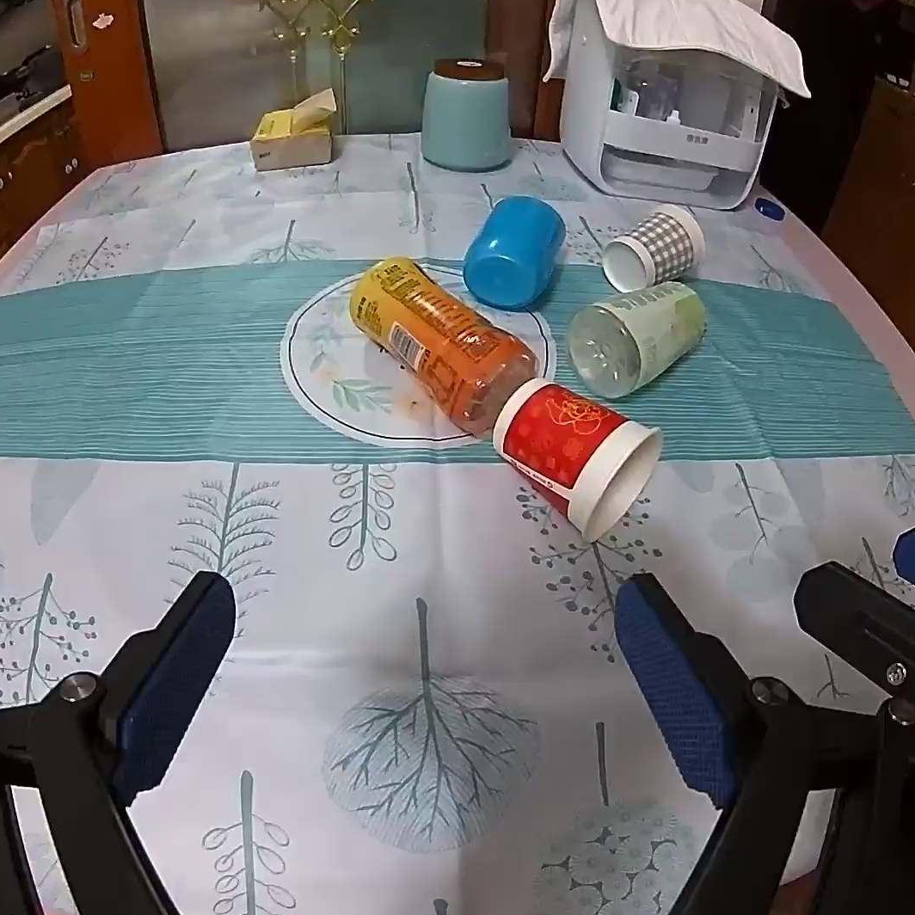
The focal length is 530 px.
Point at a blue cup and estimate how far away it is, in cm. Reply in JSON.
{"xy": [512, 255], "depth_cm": 38.1}
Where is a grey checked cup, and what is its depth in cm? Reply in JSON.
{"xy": [654, 247], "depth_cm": 40.3}
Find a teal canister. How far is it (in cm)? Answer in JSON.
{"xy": [465, 118], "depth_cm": 54.6}
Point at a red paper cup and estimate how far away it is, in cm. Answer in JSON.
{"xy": [573, 453], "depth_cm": 25.8}
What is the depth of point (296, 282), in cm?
43.9
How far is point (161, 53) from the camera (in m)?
0.578
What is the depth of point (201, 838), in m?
0.179
